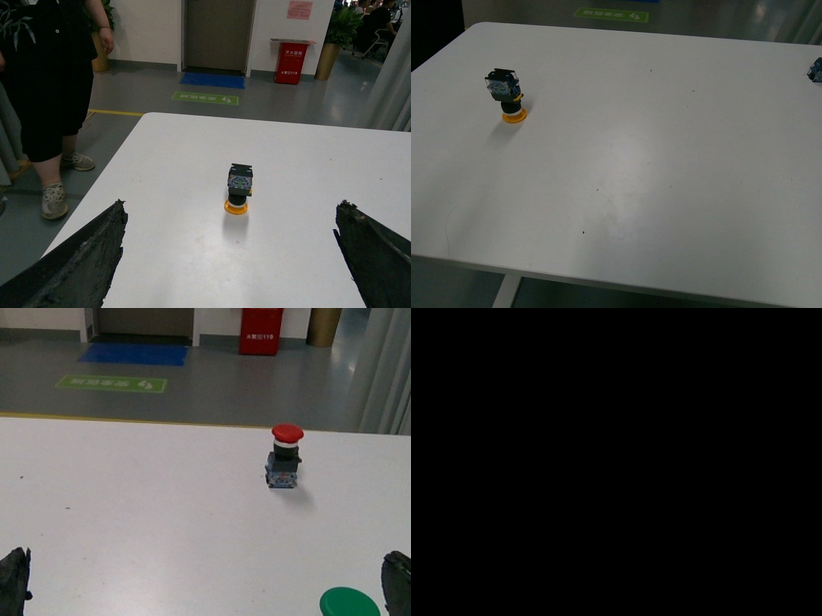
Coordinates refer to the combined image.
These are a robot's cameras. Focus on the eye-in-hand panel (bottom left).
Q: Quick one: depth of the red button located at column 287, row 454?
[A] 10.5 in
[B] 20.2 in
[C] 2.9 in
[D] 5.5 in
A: B
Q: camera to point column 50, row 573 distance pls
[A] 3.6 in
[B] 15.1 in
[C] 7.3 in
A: B
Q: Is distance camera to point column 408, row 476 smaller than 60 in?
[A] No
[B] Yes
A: B
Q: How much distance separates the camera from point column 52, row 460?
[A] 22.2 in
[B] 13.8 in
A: A
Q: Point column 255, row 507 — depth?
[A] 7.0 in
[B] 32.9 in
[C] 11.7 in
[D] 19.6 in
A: D
